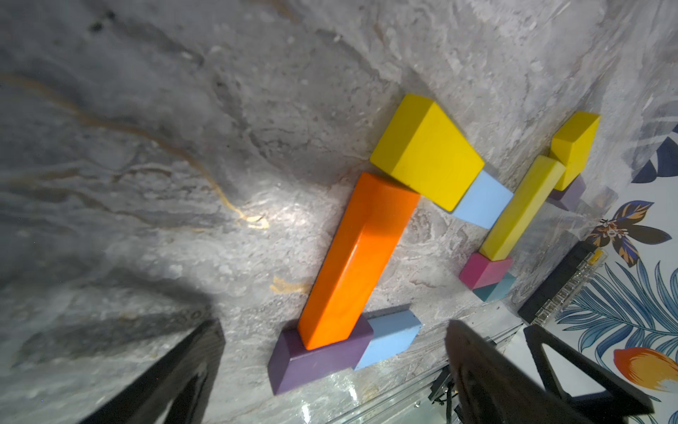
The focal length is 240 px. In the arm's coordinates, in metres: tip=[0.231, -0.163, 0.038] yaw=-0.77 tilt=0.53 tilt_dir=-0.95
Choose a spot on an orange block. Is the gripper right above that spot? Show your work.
Orange block: at (357, 257)
Where the gripper would land: (302, 280)
Error right in the image ≈ 0.022 m
Error up in the image ≈ 0.016 m
Image right, in the arm's axes = (cos(yaw), sin(yaw)) = (cos(-0.77), sin(-0.77)) = (0.718, -0.696)
Image up, in the arm's axes = (-sin(yaw), cos(yaw)) = (0.696, 0.718)
Move = error right × image right + error up × image up = 0.022 × (0.718, -0.696) + 0.016 × (0.696, 0.718) = (0.027, -0.004) m
New position = tip + move = (0.231, -0.163) + (0.027, -0.004) = (0.258, -0.167) m
Length of the move = √(0.027² + (-0.004)²) = 0.027 m
Lined up (within 0.02 m)? 0.027 ≥ 0.02, so no
